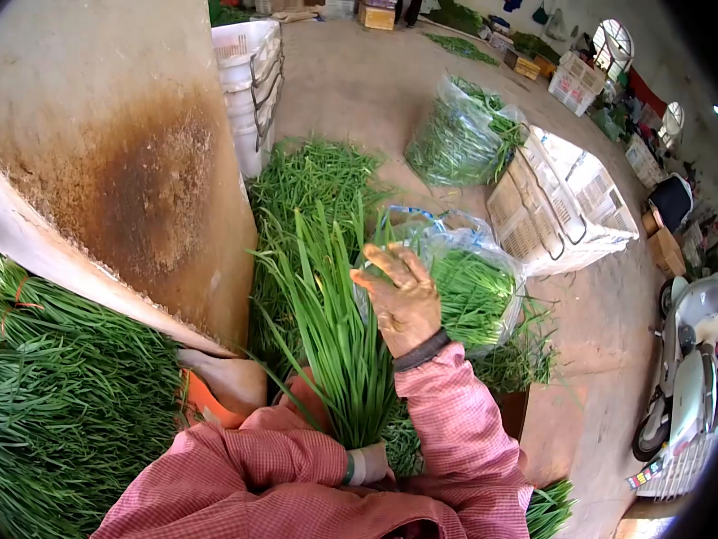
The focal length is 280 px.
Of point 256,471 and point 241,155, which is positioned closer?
point 256,471

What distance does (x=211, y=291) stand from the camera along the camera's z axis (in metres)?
0.485

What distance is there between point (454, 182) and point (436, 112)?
32.7 centimetres

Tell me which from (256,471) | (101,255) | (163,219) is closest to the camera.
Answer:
(101,255)

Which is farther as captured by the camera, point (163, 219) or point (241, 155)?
point (241, 155)

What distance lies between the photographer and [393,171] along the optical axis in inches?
45.64

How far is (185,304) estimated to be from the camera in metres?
0.374

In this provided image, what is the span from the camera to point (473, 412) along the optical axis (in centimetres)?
25.2

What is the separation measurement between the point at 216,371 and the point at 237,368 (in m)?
0.066

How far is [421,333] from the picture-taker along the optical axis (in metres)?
0.259

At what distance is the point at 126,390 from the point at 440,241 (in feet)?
3.257

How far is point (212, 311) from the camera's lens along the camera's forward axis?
0.488m

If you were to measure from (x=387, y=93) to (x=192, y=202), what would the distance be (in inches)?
60.50

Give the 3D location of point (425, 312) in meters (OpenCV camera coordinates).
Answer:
(0.065, 0.041, 0.262)

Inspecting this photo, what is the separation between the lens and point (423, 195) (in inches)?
44.60

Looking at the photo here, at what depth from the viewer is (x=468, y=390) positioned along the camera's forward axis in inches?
10.02

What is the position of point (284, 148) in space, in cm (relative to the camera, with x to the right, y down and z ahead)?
(-32.5, -55.2, 112.9)

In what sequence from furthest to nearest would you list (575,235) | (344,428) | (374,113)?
(374,113) > (575,235) > (344,428)

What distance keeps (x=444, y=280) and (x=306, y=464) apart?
2.126 feet

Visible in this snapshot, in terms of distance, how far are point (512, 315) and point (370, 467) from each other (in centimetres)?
75.3

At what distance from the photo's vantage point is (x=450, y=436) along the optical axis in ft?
0.803

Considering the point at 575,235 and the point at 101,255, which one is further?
the point at 575,235

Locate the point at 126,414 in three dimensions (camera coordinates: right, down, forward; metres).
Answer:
(-0.561, 0.363, 0.420)
